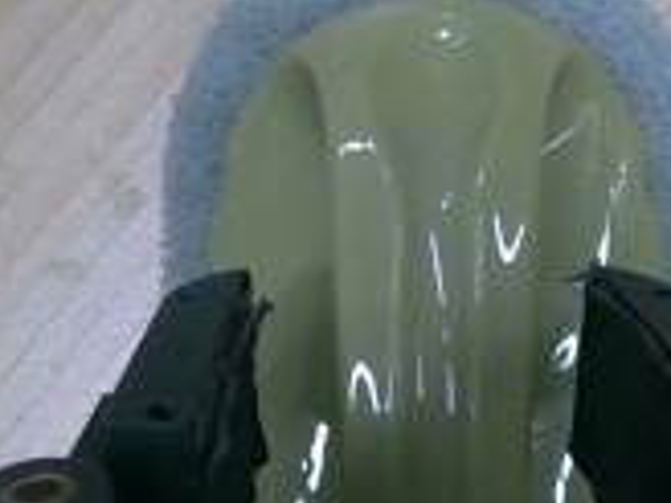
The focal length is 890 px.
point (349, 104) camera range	9 centimeters
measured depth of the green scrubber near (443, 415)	9 centimeters
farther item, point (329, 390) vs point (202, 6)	point (202, 6)
